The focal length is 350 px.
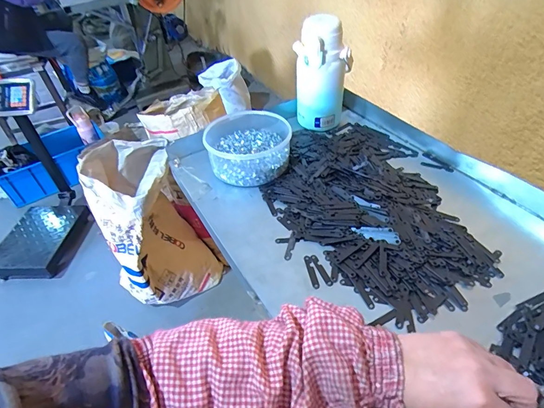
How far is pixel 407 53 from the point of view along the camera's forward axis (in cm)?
145.3

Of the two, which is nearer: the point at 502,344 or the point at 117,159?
the point at 502,344

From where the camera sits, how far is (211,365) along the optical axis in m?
0.298

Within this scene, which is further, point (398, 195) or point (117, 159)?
point (117, 159)

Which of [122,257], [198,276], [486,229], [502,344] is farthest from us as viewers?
[198,276]

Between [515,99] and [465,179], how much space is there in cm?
83.0

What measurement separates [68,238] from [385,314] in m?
1.661

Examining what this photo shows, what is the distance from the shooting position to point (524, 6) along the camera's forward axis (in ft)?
3.382

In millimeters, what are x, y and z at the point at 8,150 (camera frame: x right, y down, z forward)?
(-1379, -281, 1830)

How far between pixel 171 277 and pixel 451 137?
1.260m

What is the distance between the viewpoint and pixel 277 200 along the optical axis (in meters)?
0.558

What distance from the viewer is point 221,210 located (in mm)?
560

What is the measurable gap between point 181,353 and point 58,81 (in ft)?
8.475

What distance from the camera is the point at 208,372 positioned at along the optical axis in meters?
0.296

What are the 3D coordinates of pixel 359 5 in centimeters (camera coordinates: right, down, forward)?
(38.6, -87.3, 153.5)

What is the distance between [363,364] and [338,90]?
51.0 cm

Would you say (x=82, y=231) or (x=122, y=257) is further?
(x=82, y=231)

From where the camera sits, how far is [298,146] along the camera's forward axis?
0.661 m

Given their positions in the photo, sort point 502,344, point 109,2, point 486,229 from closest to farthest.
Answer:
point 502,344 → point 486,229 → point 109,2

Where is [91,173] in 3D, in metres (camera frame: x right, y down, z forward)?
(-0.599, -0.101, 1.162)

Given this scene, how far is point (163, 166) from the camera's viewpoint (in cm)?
119.5

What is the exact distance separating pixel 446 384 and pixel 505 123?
123.3cm

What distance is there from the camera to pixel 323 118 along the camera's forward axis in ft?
2.264
